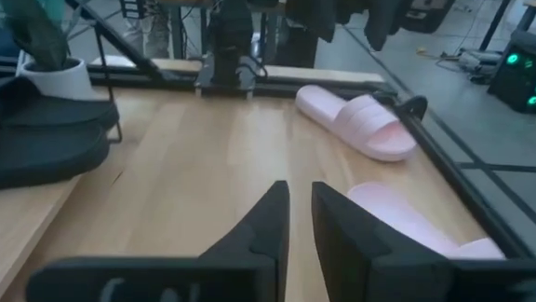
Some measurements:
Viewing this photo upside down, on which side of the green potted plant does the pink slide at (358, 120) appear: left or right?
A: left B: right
A
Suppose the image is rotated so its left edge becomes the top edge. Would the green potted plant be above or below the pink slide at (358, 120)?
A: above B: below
A
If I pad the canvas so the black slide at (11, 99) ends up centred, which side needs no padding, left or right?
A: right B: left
A
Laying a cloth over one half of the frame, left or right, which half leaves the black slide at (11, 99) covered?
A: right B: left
B
